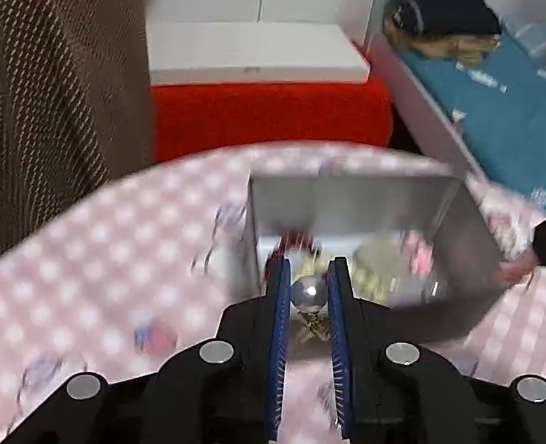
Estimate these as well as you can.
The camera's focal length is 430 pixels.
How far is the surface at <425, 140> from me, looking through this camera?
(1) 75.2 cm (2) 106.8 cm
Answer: (2) 106.8 cm
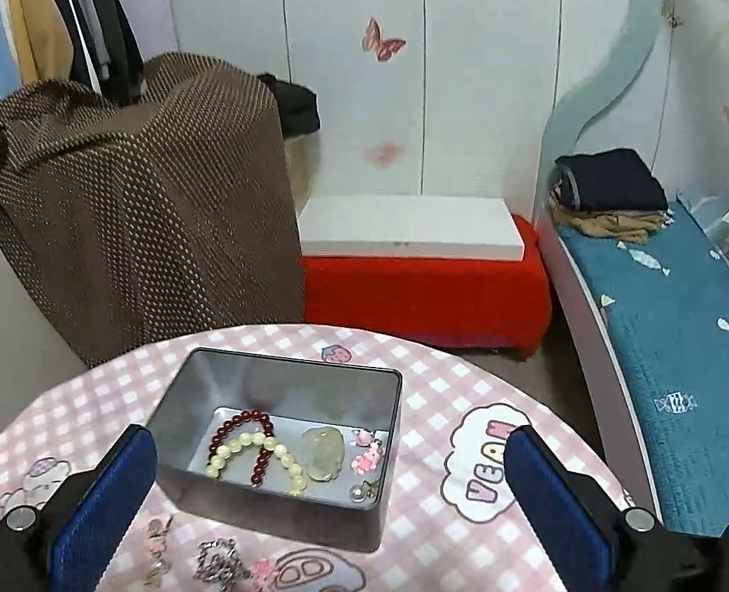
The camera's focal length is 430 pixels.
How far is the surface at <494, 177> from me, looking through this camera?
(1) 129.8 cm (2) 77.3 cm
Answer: (1) 129.8 cm
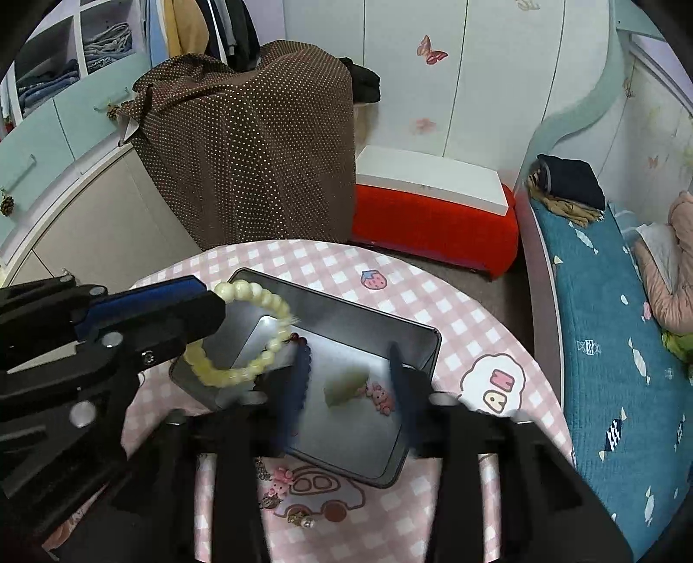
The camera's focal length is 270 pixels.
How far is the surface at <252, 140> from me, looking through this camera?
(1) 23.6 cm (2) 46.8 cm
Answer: (2) 46.8 cm
